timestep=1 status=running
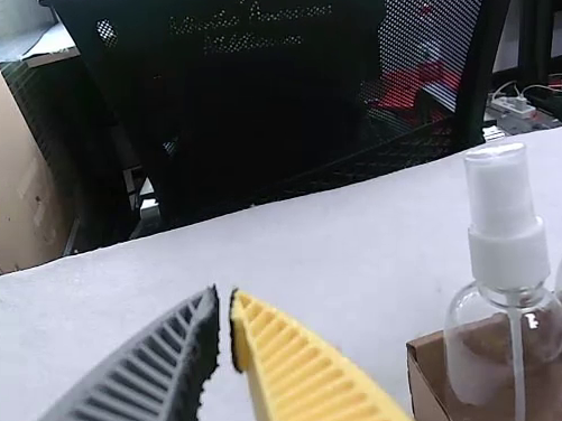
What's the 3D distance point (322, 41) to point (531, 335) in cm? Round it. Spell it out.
Forty-one centimetres.
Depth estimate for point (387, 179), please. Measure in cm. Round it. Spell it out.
Forty-four centimetres.
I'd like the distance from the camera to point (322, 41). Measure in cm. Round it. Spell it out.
Fifty-two centimetres.
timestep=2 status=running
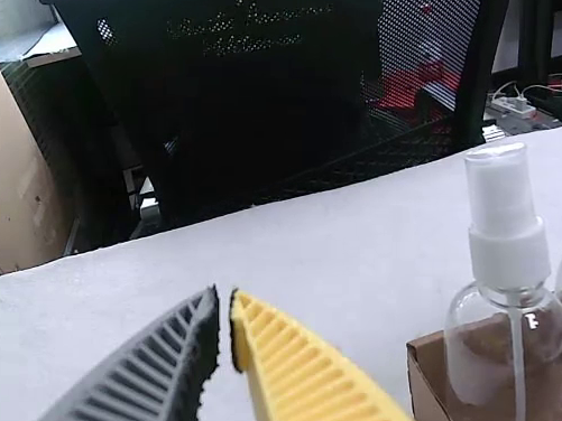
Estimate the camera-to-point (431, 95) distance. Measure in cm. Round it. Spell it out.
Sixty centimetres.
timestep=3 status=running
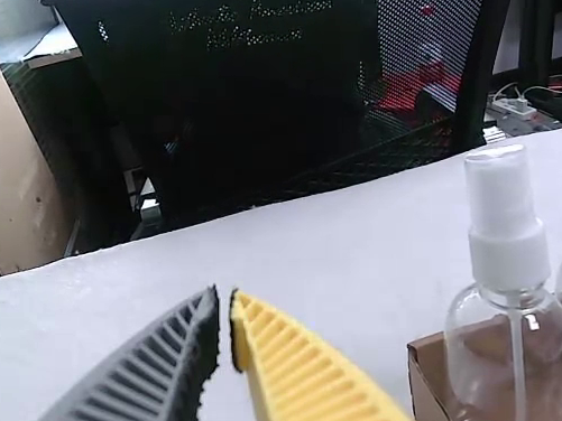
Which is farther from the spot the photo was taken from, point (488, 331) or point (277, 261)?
Point (277, 261).
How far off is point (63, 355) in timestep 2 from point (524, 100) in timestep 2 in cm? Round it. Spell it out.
One hundred seventy-nine centimetres.
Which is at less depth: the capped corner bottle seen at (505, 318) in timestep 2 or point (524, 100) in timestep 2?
The capped corner bottle seen at (505, 318) in timestep 2.
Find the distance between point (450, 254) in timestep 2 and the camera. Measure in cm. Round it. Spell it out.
Thirty-five centimetres.
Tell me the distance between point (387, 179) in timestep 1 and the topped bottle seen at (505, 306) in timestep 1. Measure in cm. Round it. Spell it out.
Twenty-eight centimetres.
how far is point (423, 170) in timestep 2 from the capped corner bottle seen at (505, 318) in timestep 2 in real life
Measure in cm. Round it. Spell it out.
Twenty-nine centimetres.
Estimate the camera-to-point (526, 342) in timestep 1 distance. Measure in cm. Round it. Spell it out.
Seventeen centimetres.
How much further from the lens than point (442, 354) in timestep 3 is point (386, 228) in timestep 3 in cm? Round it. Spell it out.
Sixteen centimetres.
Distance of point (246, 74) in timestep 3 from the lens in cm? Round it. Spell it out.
Fifty-three centimetres.
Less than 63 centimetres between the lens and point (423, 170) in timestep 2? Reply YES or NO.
YES.
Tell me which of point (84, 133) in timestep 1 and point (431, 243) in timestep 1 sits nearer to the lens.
Point (431, 243) in timestep 1.
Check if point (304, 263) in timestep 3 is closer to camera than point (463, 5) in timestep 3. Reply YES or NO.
YES.
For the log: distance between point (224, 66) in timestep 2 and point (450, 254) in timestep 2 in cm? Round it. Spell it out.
Thirty centimetres.
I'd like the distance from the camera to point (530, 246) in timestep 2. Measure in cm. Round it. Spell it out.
Sixteen centimetres.
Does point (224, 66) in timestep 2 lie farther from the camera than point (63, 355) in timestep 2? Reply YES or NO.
YES.
